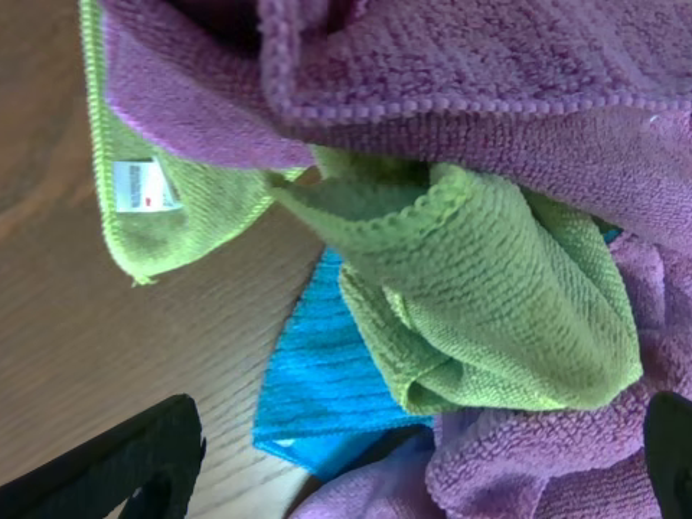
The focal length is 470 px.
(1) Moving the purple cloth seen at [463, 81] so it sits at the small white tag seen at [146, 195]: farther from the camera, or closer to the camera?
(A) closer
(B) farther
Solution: (B) farther
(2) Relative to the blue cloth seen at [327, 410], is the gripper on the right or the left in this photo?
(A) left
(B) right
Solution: (B) right
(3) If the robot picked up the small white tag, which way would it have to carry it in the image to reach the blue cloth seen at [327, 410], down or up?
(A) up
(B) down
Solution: (B) down
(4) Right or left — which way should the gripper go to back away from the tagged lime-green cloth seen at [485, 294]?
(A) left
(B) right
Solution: (A) left
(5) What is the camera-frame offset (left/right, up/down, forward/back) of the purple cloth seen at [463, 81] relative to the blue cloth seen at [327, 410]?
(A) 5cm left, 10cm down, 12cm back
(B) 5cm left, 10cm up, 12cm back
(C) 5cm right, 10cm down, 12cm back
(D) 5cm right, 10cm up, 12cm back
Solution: (D) 5cm right, 10cm up, 12cm back
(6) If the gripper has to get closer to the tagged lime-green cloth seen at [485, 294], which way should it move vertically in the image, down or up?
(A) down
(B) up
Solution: (B) up
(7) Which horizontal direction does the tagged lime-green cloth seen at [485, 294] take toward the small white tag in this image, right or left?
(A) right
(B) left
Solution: (B) left
